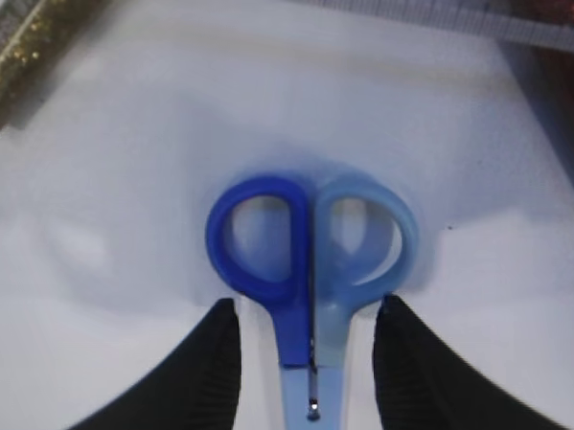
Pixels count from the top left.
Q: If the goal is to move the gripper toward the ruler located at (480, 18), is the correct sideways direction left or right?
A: right
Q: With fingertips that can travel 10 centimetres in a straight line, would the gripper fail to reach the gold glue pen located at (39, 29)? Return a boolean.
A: false
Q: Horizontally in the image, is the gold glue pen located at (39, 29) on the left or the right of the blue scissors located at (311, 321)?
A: left
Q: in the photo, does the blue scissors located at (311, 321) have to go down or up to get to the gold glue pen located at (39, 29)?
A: up
